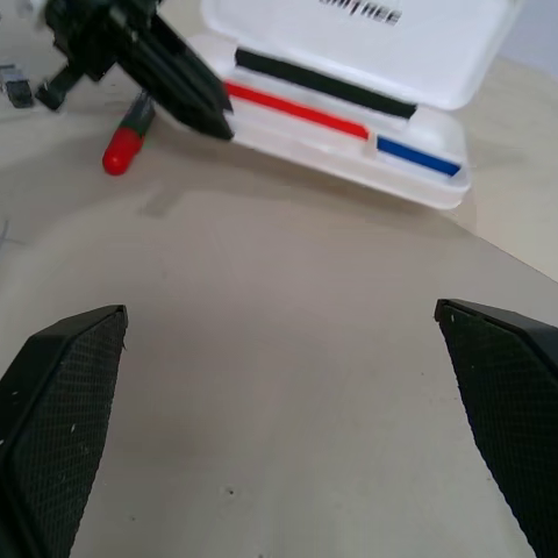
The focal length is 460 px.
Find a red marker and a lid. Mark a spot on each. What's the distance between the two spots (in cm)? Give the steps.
Red marker: pixel (128, 140), depth ≈ 29.4 cm
Lid: pixel (414, 51), depth ≈ 31.8 cm
Gap in the image plane ≈ 20.6 cm
Depth gap = 31.8 - 29.4 = 2.4 cm
Total distance = √(gap in the image plane² + depth gap²) = √(20.6² + 2.4²) = 20.7 cm
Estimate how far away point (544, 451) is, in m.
0.067
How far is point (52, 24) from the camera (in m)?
0.216
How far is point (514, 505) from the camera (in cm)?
7.4
